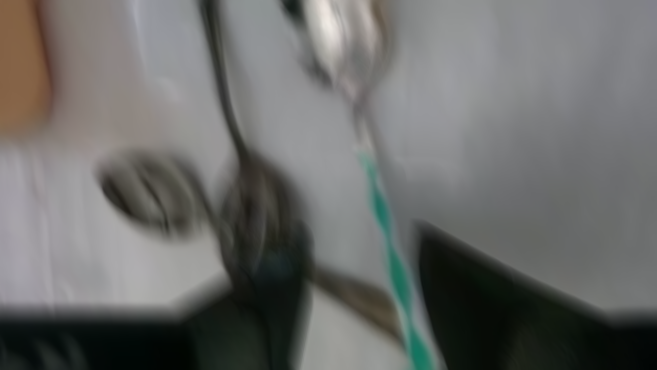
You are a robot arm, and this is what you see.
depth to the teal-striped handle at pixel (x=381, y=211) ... 0.128 m
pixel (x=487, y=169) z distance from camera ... 0.111 m
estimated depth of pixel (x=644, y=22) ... 0.091 m
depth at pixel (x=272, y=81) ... 0.143 m
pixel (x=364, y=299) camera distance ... 0.132 m
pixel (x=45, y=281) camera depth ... 0.238 m
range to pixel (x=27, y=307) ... 0.252 m
